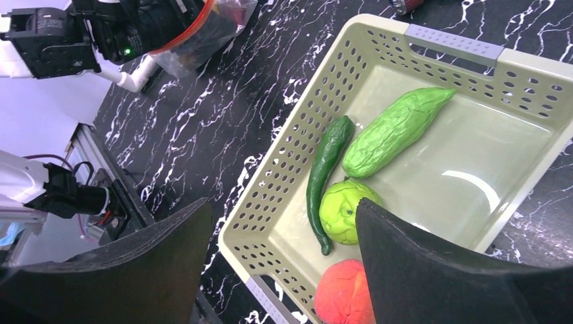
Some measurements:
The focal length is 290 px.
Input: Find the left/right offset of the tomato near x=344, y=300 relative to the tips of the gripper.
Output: The lateral offset of the tomato near x=344, y=300 from the gripper fingertips is 5.4 cm to the right.
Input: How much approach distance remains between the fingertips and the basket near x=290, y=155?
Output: The fingertips would come level with the basket near x=290, y=155 after a forward move of 14.8 cm.
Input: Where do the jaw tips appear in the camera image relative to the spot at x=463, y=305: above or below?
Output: In the camera image, the jaw tips are above the spot at x=463, y=305.
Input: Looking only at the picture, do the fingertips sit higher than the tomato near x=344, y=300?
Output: Yes.
